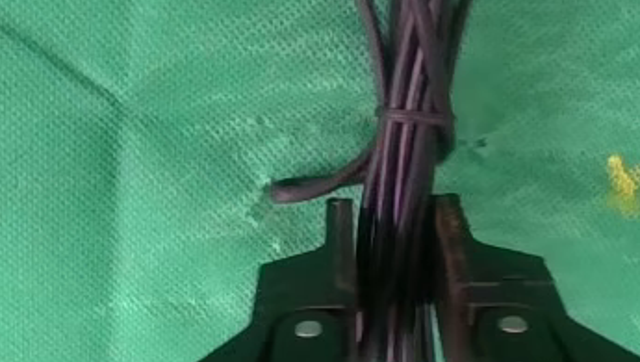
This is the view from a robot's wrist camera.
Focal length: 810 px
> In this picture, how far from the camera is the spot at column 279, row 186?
The spot at column 279, row 186 lies at roughly 171 mm from the camera.
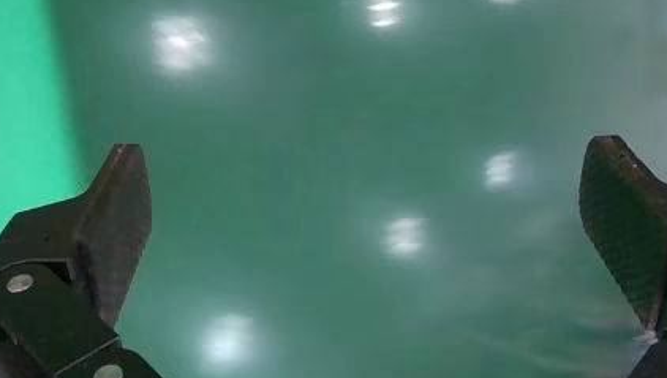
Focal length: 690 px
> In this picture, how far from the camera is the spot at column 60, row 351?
The spot at column 60, row 351 lies at roughly 89 mm from the camera.
